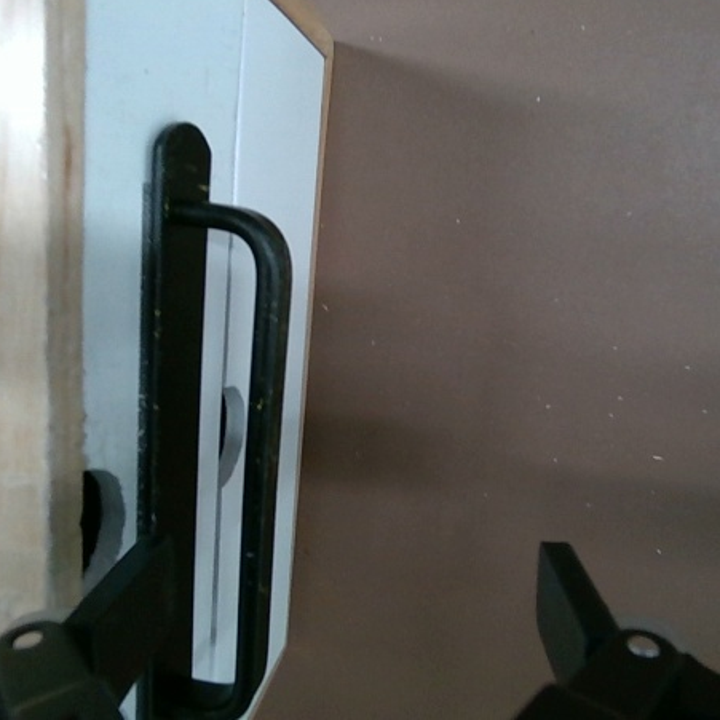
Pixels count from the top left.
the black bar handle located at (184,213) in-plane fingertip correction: 1.8 inches left, 3.8 inches up
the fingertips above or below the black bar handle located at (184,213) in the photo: below
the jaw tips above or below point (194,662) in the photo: above
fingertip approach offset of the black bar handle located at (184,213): 0.3 inches
